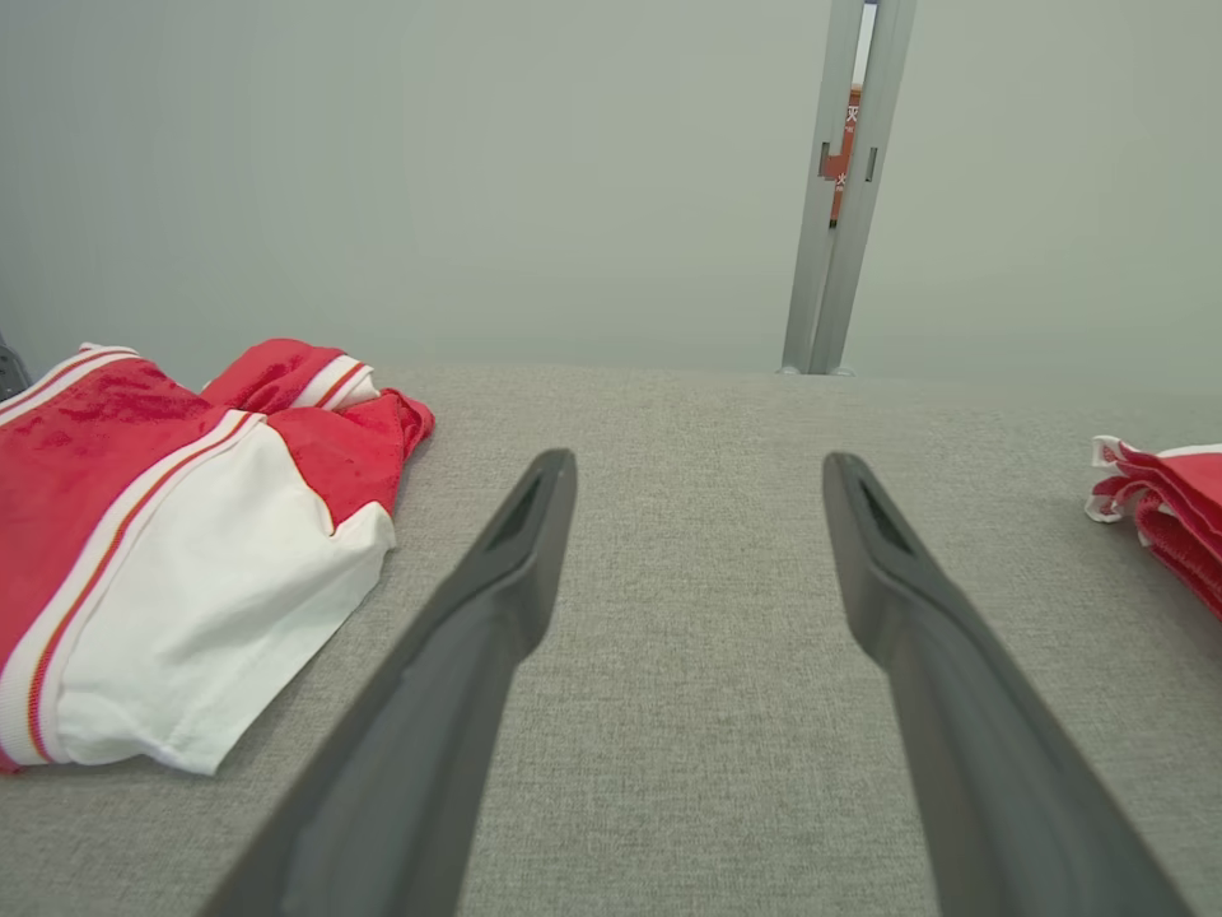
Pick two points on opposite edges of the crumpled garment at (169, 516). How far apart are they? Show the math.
Physical span: about 21.9 cm
Edge pixels: (9, 772), (279, 341)
Apparent span = sqrt((279 - 9)^2 + (772 - 341)^2) = 509 px
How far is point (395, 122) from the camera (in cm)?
63.5
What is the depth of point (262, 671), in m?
0.206
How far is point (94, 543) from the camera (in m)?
0.212
